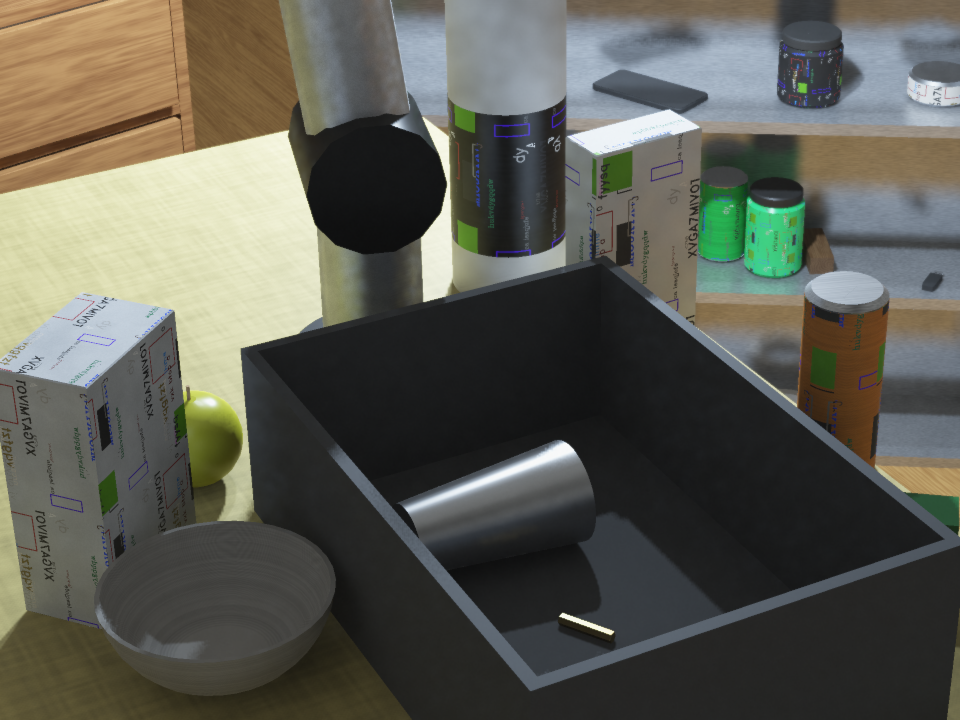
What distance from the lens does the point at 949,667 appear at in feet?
3.779

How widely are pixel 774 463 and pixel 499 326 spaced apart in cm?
22.1

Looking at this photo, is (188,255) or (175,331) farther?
(188,255)

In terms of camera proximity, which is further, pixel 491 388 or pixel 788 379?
pixel 788 379

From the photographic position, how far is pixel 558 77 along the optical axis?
1.535 meters

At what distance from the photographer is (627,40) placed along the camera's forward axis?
2.916 m

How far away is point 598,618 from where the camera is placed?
1255 mm

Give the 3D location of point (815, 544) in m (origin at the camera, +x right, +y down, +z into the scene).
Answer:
(0.196, 0.108, 1.237)

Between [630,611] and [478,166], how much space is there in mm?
423

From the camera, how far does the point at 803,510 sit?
1240 mm

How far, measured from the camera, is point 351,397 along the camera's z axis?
4.439ft

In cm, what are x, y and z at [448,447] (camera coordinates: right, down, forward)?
(-2.1, 5.8, 140.8)

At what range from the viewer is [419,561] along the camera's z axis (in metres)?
1.108

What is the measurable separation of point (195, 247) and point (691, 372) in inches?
20.83

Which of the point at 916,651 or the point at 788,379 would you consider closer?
the point at 916,651

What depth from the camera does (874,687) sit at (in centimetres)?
113.0

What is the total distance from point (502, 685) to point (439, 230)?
72.5cm

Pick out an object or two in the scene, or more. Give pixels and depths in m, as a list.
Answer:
- box (92, 446): 1.191 m
- cup (506, 509): 1.269 m
